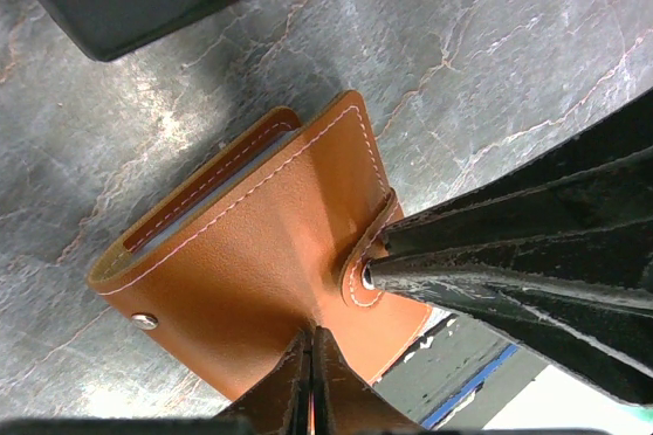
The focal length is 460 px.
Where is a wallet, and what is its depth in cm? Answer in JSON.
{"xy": [252, 256], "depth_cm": 12.1}
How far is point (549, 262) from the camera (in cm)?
9.2
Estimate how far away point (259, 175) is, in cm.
11.2
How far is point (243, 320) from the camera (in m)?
0.130
